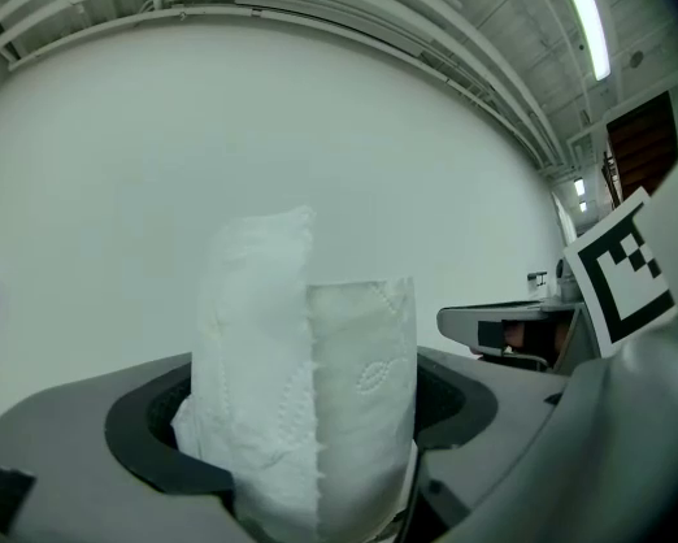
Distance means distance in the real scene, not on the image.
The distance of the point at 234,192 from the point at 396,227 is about 51.0 cm.
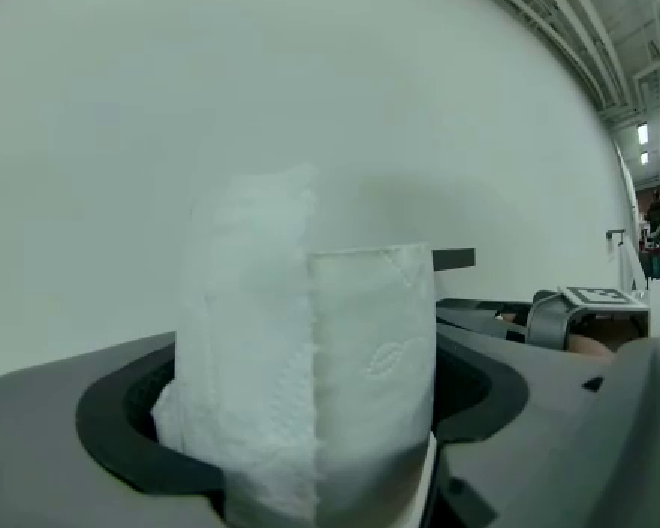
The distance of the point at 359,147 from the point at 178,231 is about 26.0 cm.
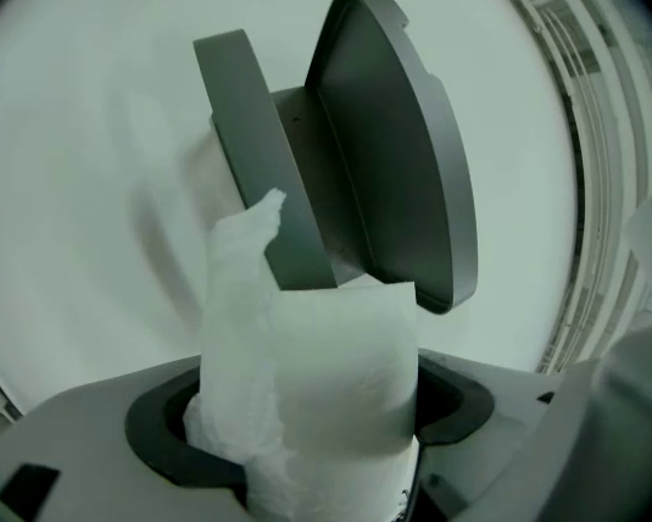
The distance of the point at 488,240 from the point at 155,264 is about 35.8 cm.
